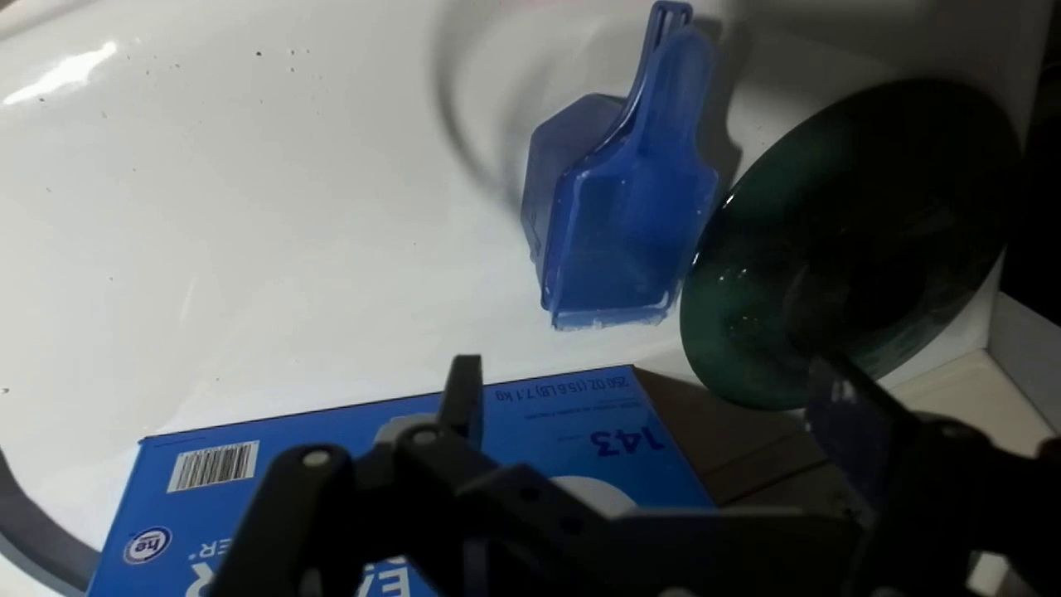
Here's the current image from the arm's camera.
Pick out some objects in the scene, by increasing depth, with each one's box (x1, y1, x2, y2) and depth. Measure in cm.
blue detergent box: [88, 366, 714, 597], 34.7 cm
dark green glass plate: [680, 80, 1020, 410], 37.0 cm

